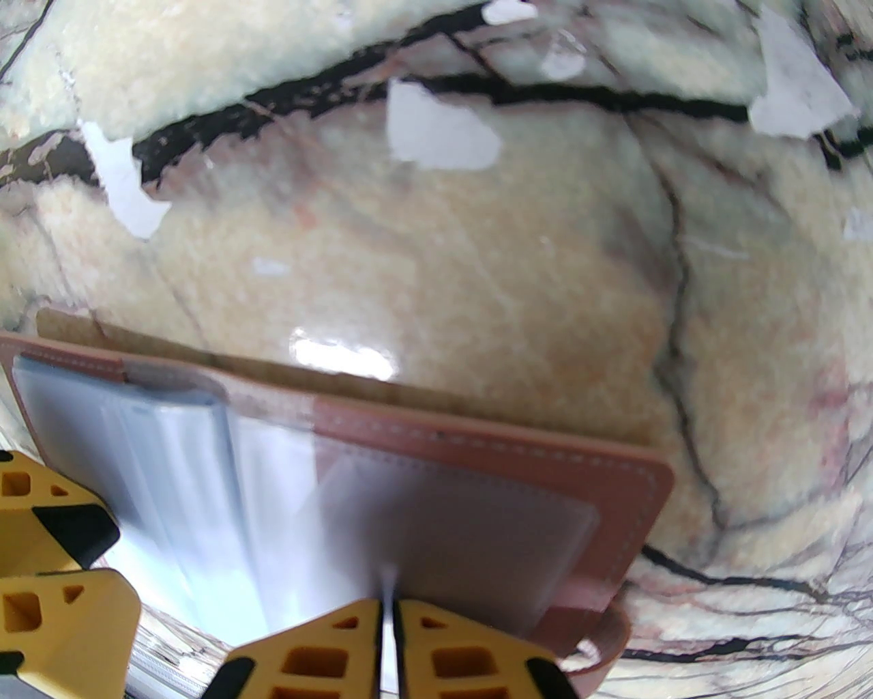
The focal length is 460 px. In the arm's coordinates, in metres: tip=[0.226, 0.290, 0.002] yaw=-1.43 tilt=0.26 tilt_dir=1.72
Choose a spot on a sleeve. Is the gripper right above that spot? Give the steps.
Sleeve: pixel (464, 525)
Going straight down, the gripper lands at: (404, 579)
Offset right in the picture ≈ 0.012 m
Offset up in the picture ≈ 0.026 m
Picture right, in the arm's axes = (cos(yaw), sin(yaw)) = (cos(-1.43), sin(-1.43)) = (0.140, -0.990)
Picture up, in the arm's axes = (-sin(yaw), cos(yaw)) = (0.990, 0.140)
Move = offset right × picture right + offset up × picture up = 0.012 × (0.140, -0.990) + 0.026 × (0.990, 0.140) = (0.027, -0.008) m
Target = tip + move = (0.226, 0.290) + (0.027, -0.008) = (0.253, 0.282) m
Length of the move = √(0.027² + (-0.008)²) = 0.028 m
Lined up (within 0.02 m)? 0.028 ≥ 0.02, so no
